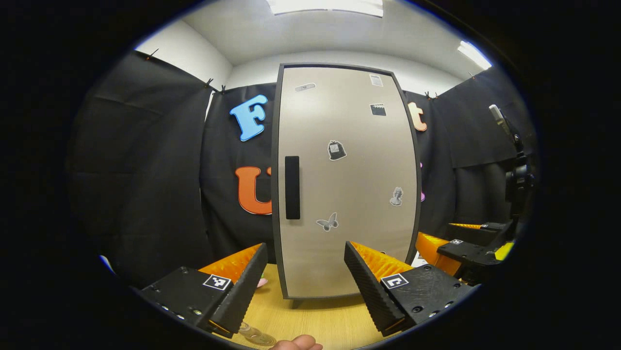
Looking through the camera, the spot at column 391, row 167 is about 0.32 m away.
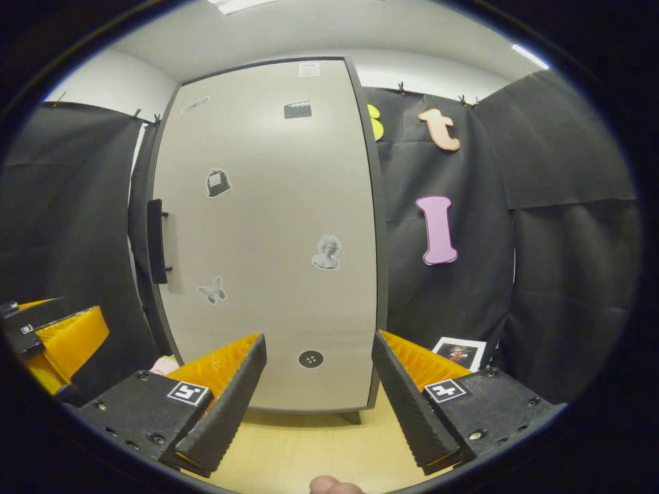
Looking through the camera, the spot at column 263, row 409 is about 0.33 m away.
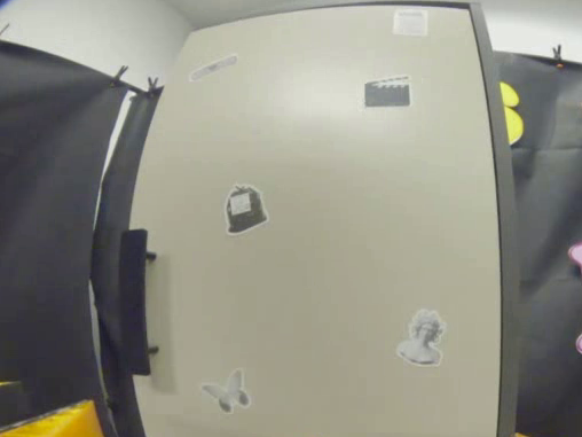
Looking through the camera, the spot at column 102, row 256 is about 1.03 m away.
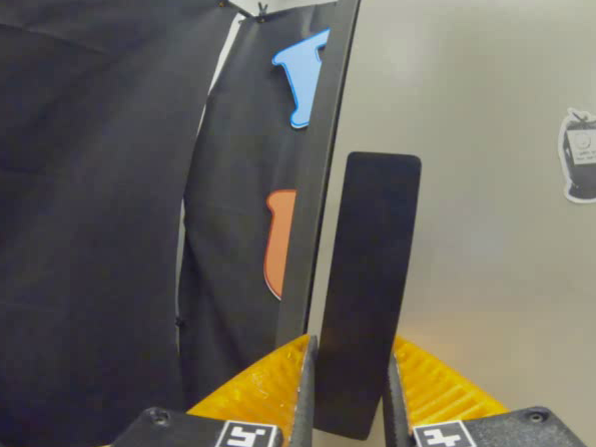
Looking through the camera, the spot at column 375, row 180 is about 0.13 m away.
